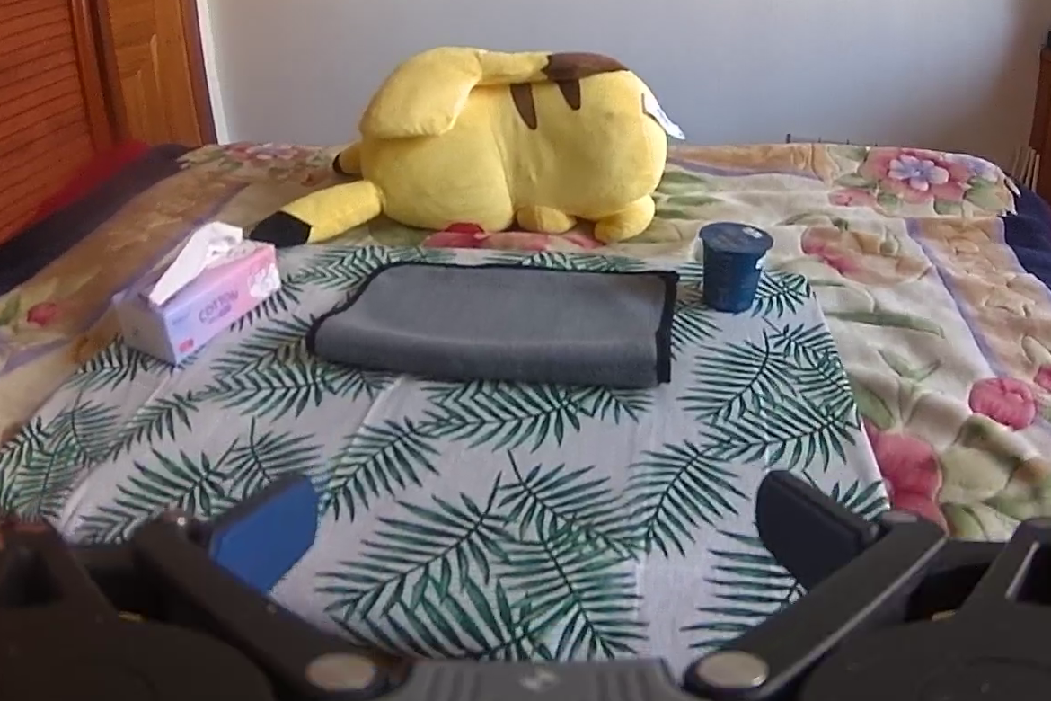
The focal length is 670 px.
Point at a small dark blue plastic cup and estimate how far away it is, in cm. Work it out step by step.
Position in the image: (733, 248)
Endpoints: (718, 310), (740, 224)
Span in pixels = √((740 - 718)² + (310 - 224)²) = 89 px
Physical span ≈ 8.1 cm
Distance = focal length · physical span / span in pixels = 670 · 8.1 / 89 = 61.0 cm
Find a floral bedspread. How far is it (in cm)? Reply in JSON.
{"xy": [993, 411], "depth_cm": 47.3}
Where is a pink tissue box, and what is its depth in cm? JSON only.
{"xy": [169, 329], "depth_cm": 51.0}
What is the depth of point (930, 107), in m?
1.52
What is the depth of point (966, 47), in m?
1.41
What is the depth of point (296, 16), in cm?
172.0
